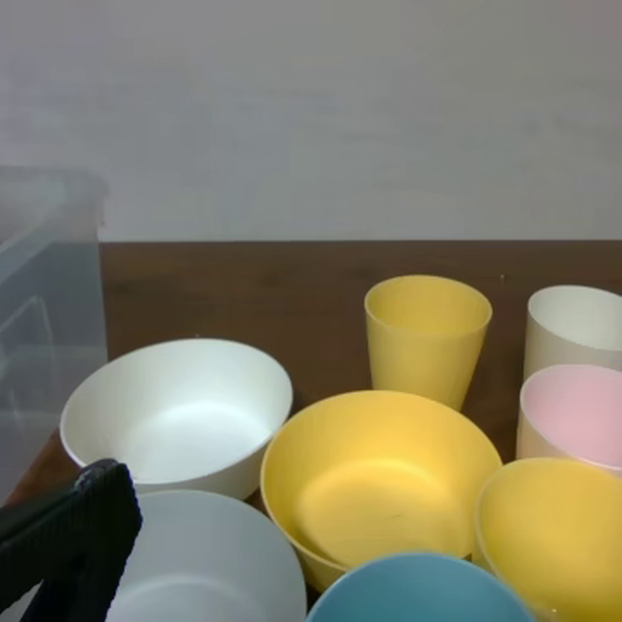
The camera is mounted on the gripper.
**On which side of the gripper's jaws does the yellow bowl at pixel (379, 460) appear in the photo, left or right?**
left

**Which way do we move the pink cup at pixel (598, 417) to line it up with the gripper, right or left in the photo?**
left

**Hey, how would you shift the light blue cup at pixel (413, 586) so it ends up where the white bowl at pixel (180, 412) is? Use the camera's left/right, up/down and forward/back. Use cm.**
left: 14.3, up: 3.0, forward: 16.2

